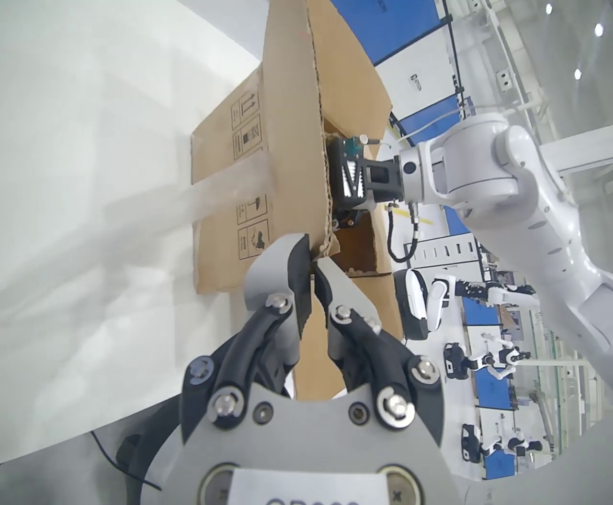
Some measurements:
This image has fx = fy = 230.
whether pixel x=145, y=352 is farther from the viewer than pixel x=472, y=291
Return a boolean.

False

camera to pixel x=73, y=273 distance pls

21 centimetres.

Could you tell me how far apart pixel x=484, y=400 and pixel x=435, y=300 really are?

557 centimetres.

